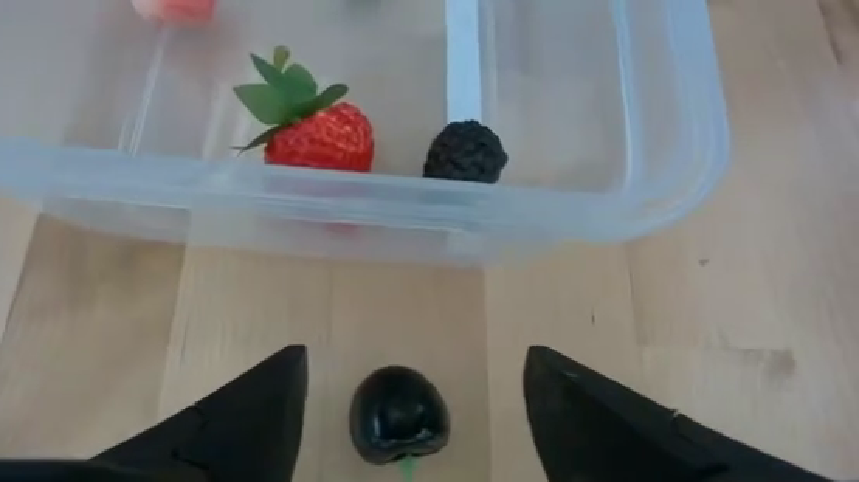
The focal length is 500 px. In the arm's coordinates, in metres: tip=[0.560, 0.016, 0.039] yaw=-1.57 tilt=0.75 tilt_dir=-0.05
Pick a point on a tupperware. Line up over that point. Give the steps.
Tupperware: at (673, 140)
Going straight down, the gripper lands at: (404, 390)
Offset right in the picture: about 0.049 m
Offset up in the picture: about 0.039 m
Picture right, in the arm's axes = (cos(yaw), sin(yaw)) = (cos(-1.57), sin(-1.57)) = (0.001, -1.000)
Picture up, in the arm's axes = (-sin(yaw), cos(yaw)) = (1.000, 0.001)
Move = offset right * picture right + offset up * picture up = 0.049 * (0.001, -1.000) + 0.039 * (1.000, 0.001) = (0.039, -0.049) m
Target = tip + move = (0.560, 0.016) + (0.039, -0.049) = (0.599, -0.033) m
Distance to move = sqrt(0.039^2 + (-0.049)^2) = 0.063 m
Lined up to begin with (within 0.02 m)? 0.063 >= 0.02, so no
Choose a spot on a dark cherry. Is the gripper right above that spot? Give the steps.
Dark cherry: at (399, 414)
Going straight down, the gripper lands at: (404, 390)
Offset right in the picture: about -0.001 m
Offset up in the picture: about -0.006 m
Picture right, in the arm's axes = (cos(yaw), sin(yaw)) = (cos(-1.57), sin(-1.57)) = (0.001, -1.000)
Picture up, in the arm's axes = (-sin(yaw), cos(yaw)) = (1.000, 0.001)
Move = offset right * picture right + offset up * picture up = -0.001 * (0.001, -1.000) + (-0.006) * (1.000, 0.001) = (-0.006, 0.001) m
Target = tip + move = (0.560, 0.016) + (-0.006, 0.001) = (0.554, 0.017) m
Distance to move = sqrt((-0.006)^2 + 0.001^2) = 0.006 m
Lined up (within 0.02 m)? 0.006 < 0.02, so yes
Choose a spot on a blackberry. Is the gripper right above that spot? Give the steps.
Blackberry: at (465, 151)
Going straight down, the gripper lands at: (404, 390)
Offset right in the picture: about 0.018 m
Offset up in the picture: about 0.065 m
Picture right, in the arm's axes = (cos(yaw), sin(yaw)) = (cos(-1.57), sin(-1.57)) = (0.001, -1.000)
Picture up, in the arm's axes = (-sin(yaw), cos(yaw)) = (1.000, 0.001)
Move = offset right * picture right + offset up * picture up = 0.018 * (0.001, -1.000) + 0.065 * (1.000, 0.001) = (0.065, -0.018) m
Target = tip + move = (0.560, 0.016) + (0.065, -0.018) = (0.625, -0.002) m
Distance to move = sqrt(0.065^2 + (-0.018)^2) = 0.067 m
Lined up (within 0.02 m)? 0.067 >= 0.02, so no
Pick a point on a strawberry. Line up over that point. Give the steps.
Strawberry: at (317, 127)
Going straight down, the gripper lands at: (404, 390)
Offset right in the picture: about -0.024 m
Offset up in the picture: about 0.068 m
Picture right, in the arm's axes = (cos(yaw), sin(yaw)) = (cos(-1.57), sin(-1.57)) = (0.001, -1.000)
Picture up, in the arm's axes = (-sin(yaw), cos(yaw)) = (1.000, 0.001)
Move = offset right * picture right + offset up * picture up = -0.024 * (0.001, -1.000) + 0.068 * (1.000, 0.001) = (0.068, 0.024) m
Target = tip + move = (0.560, 0.016) + (0.068, 0.024) = (0.628, 0.040) m
Distance to move = sqrt(0.068^2 + 0.024^2) = 0.072 m
Lined up to begin with (within 0.02 m)? 0.072 >= 0.02, so no
